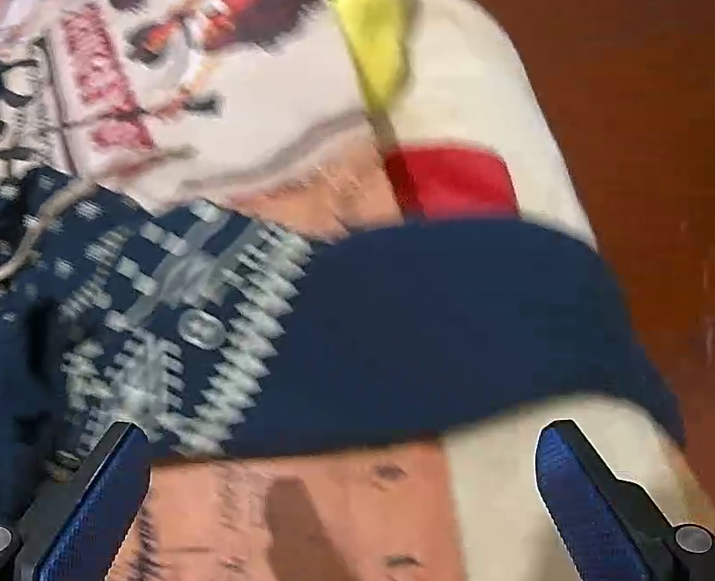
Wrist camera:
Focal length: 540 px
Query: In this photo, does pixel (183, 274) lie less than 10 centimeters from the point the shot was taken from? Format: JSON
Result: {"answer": false}
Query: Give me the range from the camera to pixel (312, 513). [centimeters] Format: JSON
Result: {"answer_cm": 15.7}
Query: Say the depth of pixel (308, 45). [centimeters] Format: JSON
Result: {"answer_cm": 31.4}
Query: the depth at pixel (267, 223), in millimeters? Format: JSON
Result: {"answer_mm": 210}
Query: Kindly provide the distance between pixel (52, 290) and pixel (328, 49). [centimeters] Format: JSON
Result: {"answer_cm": 21.4}
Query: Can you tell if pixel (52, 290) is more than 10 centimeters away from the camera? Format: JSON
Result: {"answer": true}
